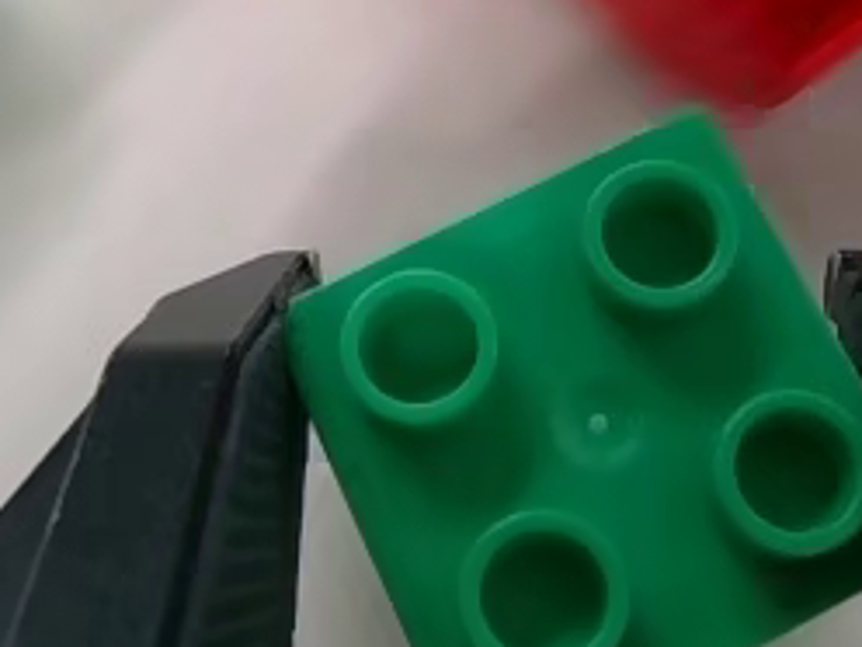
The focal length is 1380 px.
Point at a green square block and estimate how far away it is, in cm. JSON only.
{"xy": [613, 446], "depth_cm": 8.7}
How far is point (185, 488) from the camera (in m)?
0.068
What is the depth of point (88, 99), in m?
0.132
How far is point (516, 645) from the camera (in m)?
0.083
